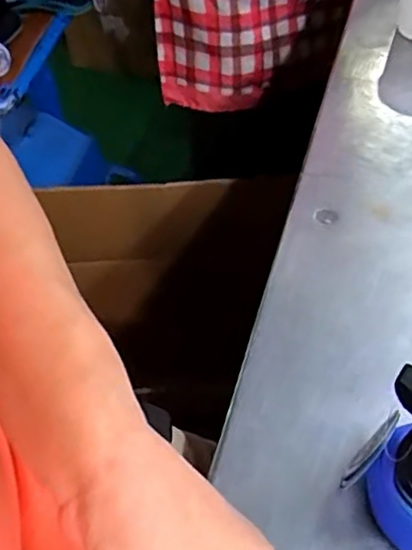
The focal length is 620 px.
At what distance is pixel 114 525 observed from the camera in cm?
20.2

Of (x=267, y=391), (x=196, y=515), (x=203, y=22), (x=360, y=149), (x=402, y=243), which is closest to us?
(x=196, y=515)

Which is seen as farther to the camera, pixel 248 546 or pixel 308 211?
pixel 308 211

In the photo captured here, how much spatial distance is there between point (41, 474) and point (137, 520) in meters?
0.051

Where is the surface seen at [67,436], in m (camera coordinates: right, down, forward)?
(-0.049, 0.057, 0.221)

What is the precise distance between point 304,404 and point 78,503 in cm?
21.9

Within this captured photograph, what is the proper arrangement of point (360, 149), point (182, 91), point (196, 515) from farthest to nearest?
point (182, 91)
point (360, 149)
point (196, 515)

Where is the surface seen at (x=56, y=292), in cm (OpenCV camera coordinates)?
(-6.1, 0.7, 25.4)

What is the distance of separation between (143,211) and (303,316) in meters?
0.495

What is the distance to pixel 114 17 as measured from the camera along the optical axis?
1.703m

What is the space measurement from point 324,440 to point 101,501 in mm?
212

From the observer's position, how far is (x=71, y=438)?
0.720 feet

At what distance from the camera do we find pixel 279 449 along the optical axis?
1.256ft

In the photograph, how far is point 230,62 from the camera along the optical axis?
3.132 ft

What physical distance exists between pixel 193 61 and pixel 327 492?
76.5 cm

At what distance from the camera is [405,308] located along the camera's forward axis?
0.445 metres

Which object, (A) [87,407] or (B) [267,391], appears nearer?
(A) [87,407]

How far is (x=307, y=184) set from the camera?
535mm

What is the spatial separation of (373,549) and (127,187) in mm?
630

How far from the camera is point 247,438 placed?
38.6cm

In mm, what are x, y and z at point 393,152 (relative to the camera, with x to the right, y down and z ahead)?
(170, -111, 554)

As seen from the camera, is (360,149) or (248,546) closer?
(248,546)

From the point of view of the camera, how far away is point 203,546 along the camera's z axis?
207 mm
